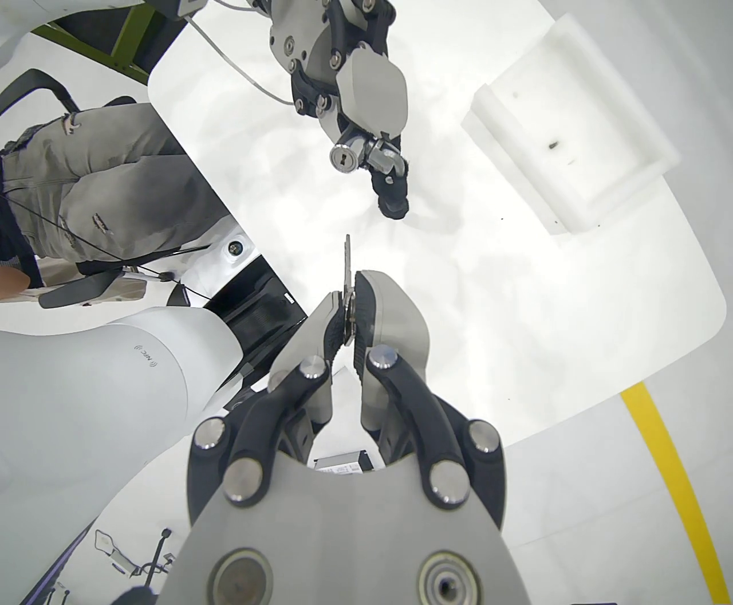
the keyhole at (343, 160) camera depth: 17 cm
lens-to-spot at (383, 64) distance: 16 cm
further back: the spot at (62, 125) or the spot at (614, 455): the spot at (614, 455)
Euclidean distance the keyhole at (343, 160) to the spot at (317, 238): 35 cm
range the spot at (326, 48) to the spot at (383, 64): 4 cm
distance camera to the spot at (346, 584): 4 cm
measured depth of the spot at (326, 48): 17 cm
